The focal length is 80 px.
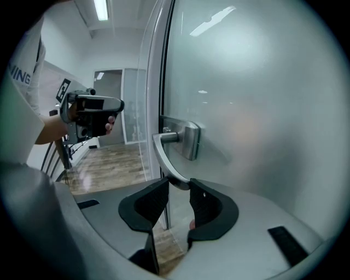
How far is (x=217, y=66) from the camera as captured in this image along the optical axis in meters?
0.084

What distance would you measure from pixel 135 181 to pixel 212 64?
60.57 inches

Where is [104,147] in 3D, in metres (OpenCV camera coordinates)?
(-2.174, 0.260, 1.996)

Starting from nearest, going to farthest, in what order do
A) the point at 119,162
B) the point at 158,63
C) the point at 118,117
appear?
the point at 158,63
the point at 119,162
the point at 118,117

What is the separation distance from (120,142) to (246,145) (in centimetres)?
281.9

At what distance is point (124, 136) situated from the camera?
2249 mm

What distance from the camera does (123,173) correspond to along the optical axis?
1.296m

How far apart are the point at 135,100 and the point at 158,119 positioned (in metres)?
2.356

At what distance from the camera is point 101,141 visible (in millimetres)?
1974

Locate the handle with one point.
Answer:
(163,155)

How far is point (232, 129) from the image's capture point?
0.092m

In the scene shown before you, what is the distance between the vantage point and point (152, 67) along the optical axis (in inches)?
7.96

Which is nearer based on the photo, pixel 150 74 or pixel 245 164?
pixel 245 164

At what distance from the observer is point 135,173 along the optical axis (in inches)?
52.52

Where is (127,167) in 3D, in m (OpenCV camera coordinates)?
(-0.966, 0.568, 1.435)

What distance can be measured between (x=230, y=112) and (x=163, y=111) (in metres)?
0.205

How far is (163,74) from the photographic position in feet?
0.708

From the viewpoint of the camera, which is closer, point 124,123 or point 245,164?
point 245,164
